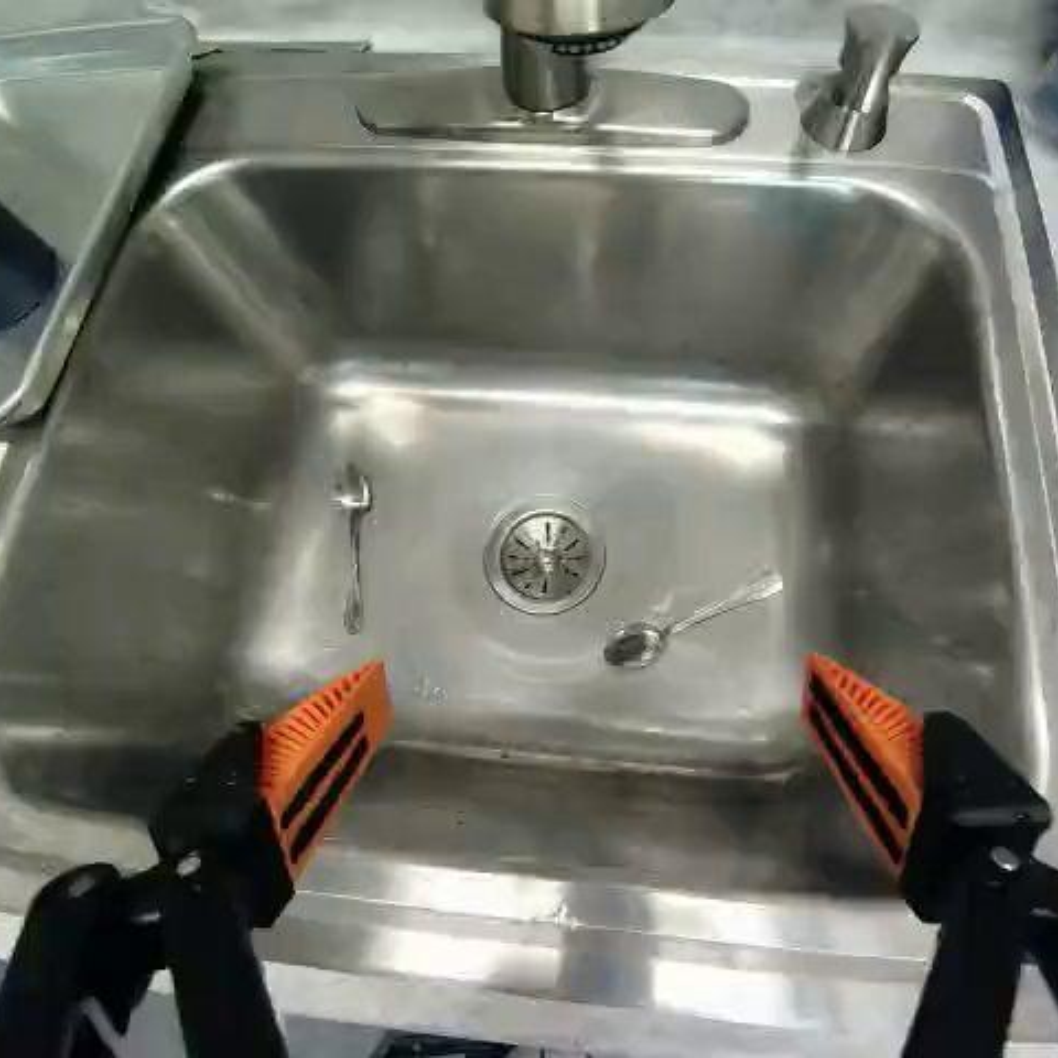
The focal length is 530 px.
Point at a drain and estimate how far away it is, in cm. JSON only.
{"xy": [545, 556], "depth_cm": 48.4}
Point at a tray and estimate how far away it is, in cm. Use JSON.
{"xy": [100, 131], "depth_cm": 35.5}
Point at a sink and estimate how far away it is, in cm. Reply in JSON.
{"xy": [153, 505], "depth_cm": 36.3}
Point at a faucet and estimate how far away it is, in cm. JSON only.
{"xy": [541, 73], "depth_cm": 30.8}
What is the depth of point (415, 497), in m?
0.50
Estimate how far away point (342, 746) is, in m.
0.15
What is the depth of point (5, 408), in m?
0.27
